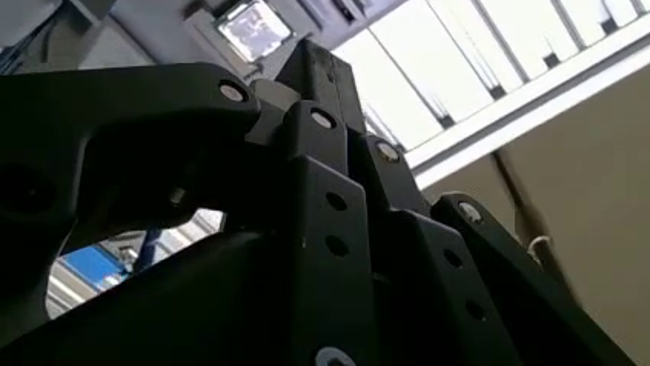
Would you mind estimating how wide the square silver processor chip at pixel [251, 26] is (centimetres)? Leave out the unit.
3.4
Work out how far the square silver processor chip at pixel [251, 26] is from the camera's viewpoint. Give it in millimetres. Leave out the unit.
363
